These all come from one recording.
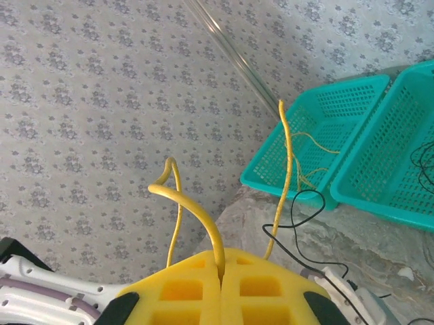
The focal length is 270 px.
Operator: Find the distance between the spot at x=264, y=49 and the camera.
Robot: approximately 31.5 inches
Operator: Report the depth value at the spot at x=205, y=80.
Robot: approximately 33.5 inches
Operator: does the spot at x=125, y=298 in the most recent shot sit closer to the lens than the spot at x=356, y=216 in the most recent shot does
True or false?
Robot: true
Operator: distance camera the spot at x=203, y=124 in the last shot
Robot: approximately 33.8 inches
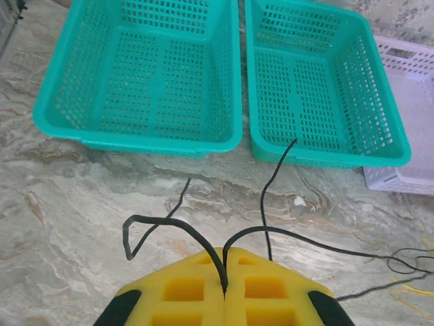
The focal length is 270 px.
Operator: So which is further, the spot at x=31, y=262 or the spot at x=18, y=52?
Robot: the spot at x=18, y=52
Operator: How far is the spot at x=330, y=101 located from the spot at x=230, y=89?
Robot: approximately 10.7 inches
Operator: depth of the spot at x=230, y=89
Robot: approximately 15.9 inches
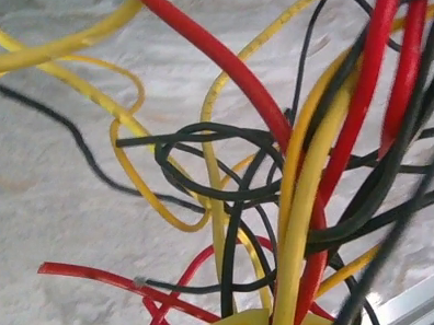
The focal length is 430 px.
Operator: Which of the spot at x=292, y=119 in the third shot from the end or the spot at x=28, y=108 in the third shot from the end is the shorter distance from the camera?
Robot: the spot at x=28, y=108 in the third shot from the end
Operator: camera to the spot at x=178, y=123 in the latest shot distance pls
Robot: approximately 11.5 inches
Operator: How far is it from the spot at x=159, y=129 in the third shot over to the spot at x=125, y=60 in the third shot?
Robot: approximately 2.0 inches
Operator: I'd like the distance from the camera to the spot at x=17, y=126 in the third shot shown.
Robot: approximately 10.7 inches
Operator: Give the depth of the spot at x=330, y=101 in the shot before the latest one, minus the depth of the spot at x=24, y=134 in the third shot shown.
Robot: 11.5 inches
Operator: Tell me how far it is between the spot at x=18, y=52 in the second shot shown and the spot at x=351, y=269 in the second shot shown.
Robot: approximately 26.9 inches
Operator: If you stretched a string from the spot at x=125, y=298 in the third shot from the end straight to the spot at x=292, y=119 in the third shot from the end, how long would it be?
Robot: approximately 29.7 inches
